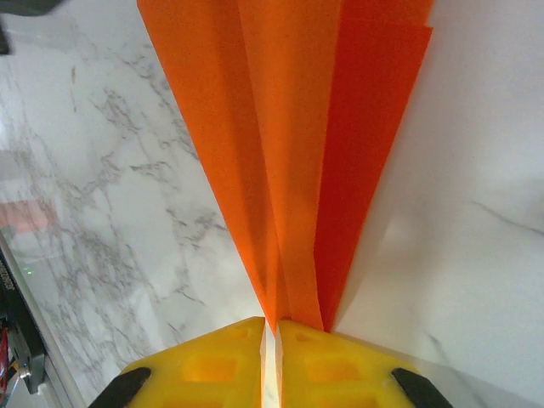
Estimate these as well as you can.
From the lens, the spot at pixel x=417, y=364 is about 2.7 inches away.
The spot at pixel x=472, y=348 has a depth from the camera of 2.5 inches.
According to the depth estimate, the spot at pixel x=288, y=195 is 3.3 inches from the camera.
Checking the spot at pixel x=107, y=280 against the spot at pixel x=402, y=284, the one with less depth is the spot at pixel x=402, y=284.
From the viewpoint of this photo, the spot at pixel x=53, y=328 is 10.1 inches away.
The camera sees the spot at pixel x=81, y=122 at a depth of 6.4 inches.
